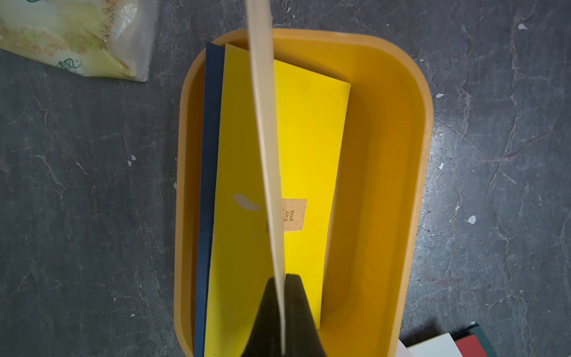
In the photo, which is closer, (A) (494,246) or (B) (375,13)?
(B) (375,13)

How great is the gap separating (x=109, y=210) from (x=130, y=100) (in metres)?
0.112

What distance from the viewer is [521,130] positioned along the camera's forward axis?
0.185 m

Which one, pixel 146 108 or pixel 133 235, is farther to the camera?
pixel 133 235

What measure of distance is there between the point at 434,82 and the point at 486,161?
0.266 ft

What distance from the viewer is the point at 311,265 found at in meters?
0.192

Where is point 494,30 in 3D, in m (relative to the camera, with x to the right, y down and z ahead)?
(0.174, -0.116, 0.175)

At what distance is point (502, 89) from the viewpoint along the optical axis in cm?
18.1

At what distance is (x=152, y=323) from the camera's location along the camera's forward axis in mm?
248

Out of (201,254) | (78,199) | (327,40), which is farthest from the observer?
(78,199)

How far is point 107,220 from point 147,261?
0.197ft

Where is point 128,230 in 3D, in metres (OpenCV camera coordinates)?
(-0.170, 0.052, 0.232)

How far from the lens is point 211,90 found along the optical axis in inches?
4.86

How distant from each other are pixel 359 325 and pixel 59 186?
1.071ft

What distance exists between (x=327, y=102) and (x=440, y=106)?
106 millimetres

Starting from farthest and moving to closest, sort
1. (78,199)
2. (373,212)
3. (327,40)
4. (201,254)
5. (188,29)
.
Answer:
(78,199), (188,29), (373,212), (201,254), (327,40)

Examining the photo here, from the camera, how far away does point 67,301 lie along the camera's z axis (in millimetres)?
253

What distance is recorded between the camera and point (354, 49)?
0.125m

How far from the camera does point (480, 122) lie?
187mm

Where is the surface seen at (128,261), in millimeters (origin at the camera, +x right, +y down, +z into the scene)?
(-173, 86, 238)

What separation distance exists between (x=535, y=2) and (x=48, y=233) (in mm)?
513

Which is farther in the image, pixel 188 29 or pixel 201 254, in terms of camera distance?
pixel 188 29

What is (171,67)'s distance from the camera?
0.201 metres
